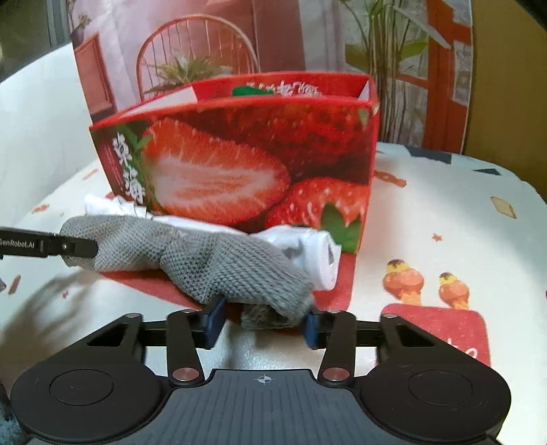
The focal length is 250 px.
Question: Need depth of the spot at pixel column 51, row 244 from the camera.
Answer: 16.1 centimetres

Question: What's the depth to the spot at pixel column 79, row 129?
Answer: 90.0 centimetres

Question: What's farther from the viewpoint: the spot at pixel column 166, row 216 or the spot at pixel column 280, row 281?
Answer: The spot at pixel column 166, row 216

Question: For the log: distance between the spot at pixel column 458, row 283 and the spot at pixel column 79, row 129?
Answer: 137.5 centimetres

Question: What's the distance between the spot at pixel column 166, row 216 and the spot at pixel column 273, row 287?
Answer: 19.7 centimetres

Question: Say which is more distant from the camera: the spot at pixel column 458, row 283 or the spot at pixel column 273, row 287.
Answer: The spot at pixel column 458, row 283

Question: how far away is the spot at pixel column 89, row 246 from the camera in this shot
Answer: 19.1 centimetres

Question: Length of the straight line joining the spot at pixel column 89, row 246 and the spot at pixel column 51, row 244?
Answer: 3.8 centimetres

